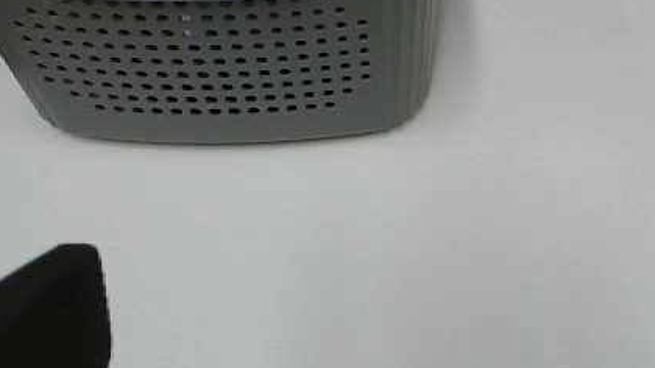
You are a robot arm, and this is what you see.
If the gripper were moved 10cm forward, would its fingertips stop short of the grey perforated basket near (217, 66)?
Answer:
Yes.
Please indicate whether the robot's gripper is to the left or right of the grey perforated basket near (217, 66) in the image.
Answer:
Right.
